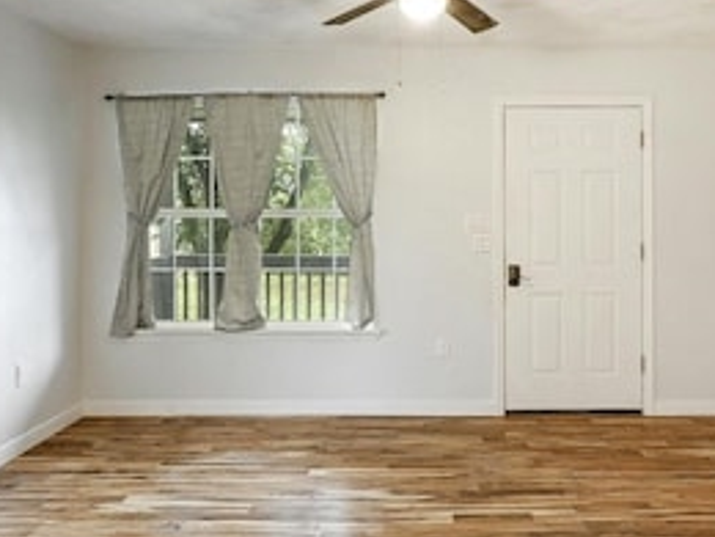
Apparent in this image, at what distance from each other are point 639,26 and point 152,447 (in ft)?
12.4

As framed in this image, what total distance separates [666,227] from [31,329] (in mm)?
4047

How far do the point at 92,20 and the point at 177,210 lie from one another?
1357mm

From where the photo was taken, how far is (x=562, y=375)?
197 inches

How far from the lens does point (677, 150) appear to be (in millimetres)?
4791

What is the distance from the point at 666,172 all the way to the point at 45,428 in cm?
427

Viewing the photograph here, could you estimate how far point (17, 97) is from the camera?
4.22m

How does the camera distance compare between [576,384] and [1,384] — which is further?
[576,384]

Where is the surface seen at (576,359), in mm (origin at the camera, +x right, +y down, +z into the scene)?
(1497, 592, 4980)

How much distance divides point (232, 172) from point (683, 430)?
10.8ft

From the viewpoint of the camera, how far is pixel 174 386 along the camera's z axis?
16.8ft

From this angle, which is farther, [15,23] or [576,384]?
[576,384]

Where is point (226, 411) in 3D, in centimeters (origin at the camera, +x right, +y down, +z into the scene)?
(-85, 93, 510)

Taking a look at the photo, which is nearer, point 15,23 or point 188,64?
point 15,23

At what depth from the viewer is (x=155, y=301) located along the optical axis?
5171mm

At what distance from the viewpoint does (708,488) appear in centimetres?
361

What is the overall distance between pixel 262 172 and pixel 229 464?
184cm

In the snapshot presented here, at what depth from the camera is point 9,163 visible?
4181 mm

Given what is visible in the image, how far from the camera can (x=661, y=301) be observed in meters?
4.87

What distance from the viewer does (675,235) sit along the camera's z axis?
15.9ft

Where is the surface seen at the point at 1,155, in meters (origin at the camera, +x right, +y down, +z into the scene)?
(-1.92, -0.63, 4.09)
